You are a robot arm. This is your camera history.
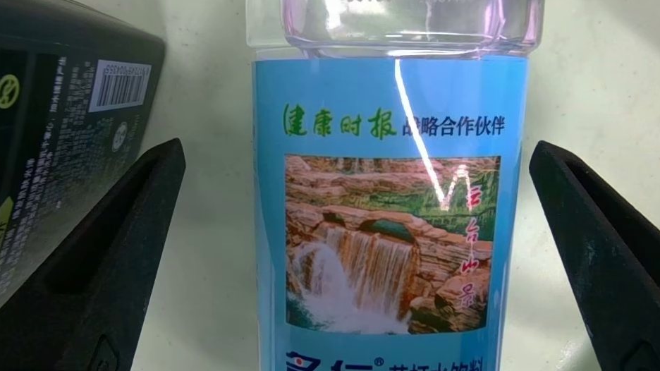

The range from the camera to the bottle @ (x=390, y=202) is 0.083 metres.
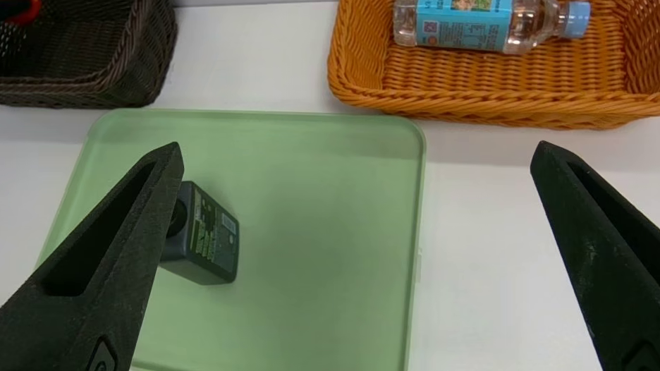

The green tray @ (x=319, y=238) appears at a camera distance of 0.428 metres.
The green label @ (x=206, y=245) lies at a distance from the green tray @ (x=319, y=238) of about 0.108 metres.
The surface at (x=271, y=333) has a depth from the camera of 0.402 metres.
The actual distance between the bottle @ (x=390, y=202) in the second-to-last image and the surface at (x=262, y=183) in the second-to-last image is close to 0.026 metres.
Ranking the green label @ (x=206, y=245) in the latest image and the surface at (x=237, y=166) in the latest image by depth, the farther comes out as the surface at (x=237, y=166) in the latest image.
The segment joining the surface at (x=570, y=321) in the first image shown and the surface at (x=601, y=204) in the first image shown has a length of 0.080 metres.
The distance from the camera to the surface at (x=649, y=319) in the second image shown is 0.072 metres.
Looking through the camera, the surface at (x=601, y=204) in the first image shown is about 0.095 metres away.
